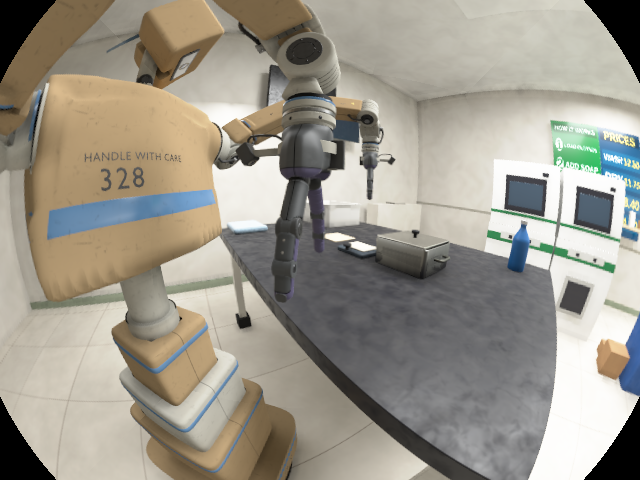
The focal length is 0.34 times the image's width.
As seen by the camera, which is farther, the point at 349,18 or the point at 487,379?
the point at 349,18

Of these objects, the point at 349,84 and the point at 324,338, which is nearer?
the point at 324,338

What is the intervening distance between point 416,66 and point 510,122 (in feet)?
5.67

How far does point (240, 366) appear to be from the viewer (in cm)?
111.3

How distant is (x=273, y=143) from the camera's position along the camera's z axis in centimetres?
219.7

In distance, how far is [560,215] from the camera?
3.415ft

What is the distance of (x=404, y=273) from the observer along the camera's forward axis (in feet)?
2.25

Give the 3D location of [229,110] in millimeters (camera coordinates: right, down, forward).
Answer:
(-950, -1359, 1832)

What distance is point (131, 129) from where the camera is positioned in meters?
0.19

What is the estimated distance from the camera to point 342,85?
8.132 ft

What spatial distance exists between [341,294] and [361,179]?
8.928 feet

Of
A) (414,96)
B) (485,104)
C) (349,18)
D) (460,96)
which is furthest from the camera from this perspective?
(414,96)

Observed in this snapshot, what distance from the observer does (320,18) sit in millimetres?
1418

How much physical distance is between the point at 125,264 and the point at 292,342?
137.7 centimetres

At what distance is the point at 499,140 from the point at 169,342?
4130 mm

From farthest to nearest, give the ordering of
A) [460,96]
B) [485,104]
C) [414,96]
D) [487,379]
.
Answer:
[414,96]
[460,96]
[485,104]
[487,379]

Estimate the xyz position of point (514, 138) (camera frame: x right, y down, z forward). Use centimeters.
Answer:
(300.9, -157.0, 207.9)

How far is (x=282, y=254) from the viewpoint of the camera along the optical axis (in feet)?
0.57

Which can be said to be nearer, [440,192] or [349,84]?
[349,84]

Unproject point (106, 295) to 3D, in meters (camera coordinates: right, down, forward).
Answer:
(-2.259, 0.587, 1.411)

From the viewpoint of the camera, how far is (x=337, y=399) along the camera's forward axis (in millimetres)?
919

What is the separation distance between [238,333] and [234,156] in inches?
53.85

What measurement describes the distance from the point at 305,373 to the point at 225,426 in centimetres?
82.5
